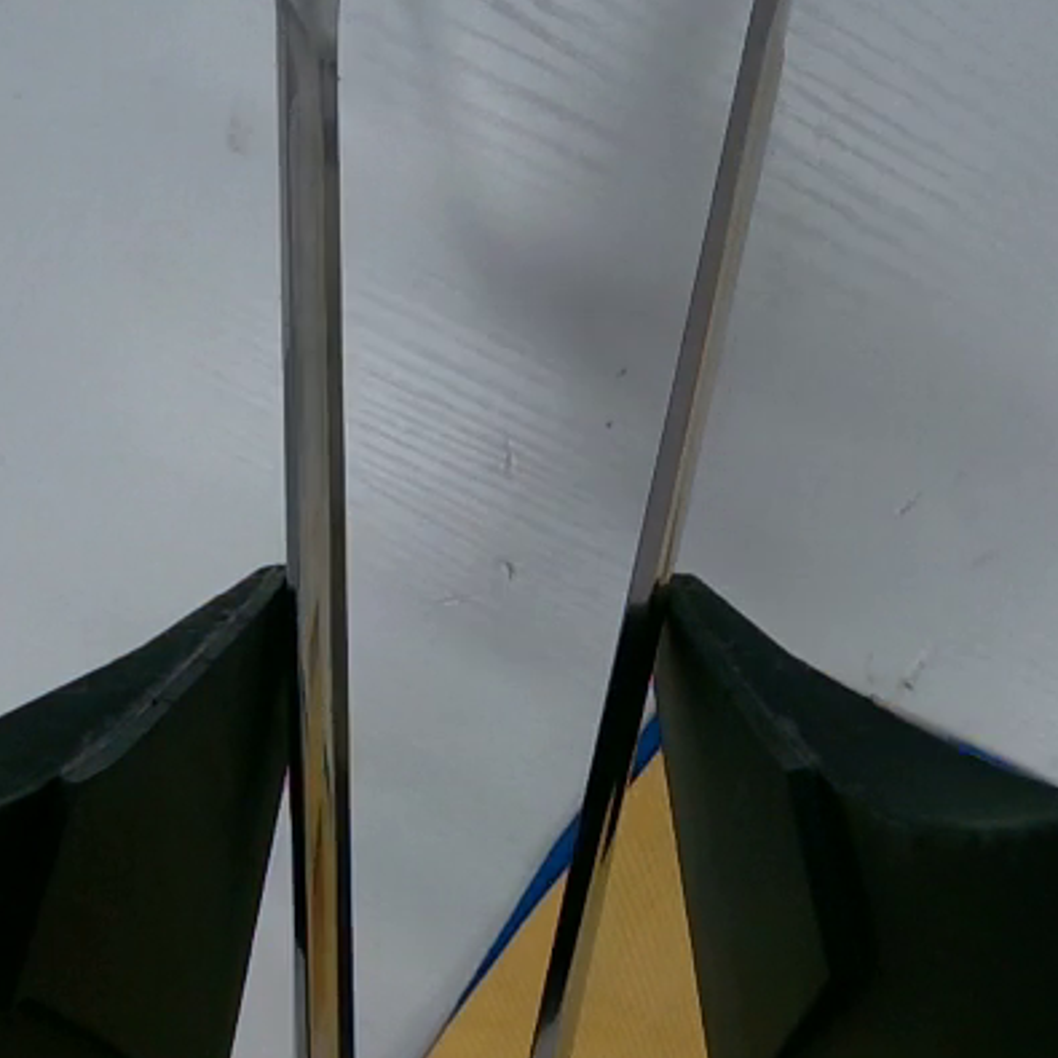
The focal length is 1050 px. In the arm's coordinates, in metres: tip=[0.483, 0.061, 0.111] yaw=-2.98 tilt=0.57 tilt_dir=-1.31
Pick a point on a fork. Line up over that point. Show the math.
Fork: pixel (312, 403)
Where the gripper would land: (521, 427)
Error right in the picture ≈ -0.048 m
Error up in the picture ≈ 0.004 m
Picture right, in the arm's axes = (cos(yaw), sin(yaw)) = (cos(-2.98), sin(-2.98)) = (-0.987, -0.161)
Picture up, in the arm's axes = (-sin(yaw), cos(yaw)) = (0.161, -0.987)
Move = error right × picture right + error up × picture up = -0.048 × (-0.987, -0.161) + 0.004 × (0.161, -0.987) = (0.048, 0.004) m
Target = tip + move = (0.483, 0.061) + (0.048, 0.004) = (0.531, 0.065) m
Length of the move = √(0.048² + 0.004²) = 0.048 m
Lined up before moving (within 0.02 m)? 0.048 ≥ 0.02, so no
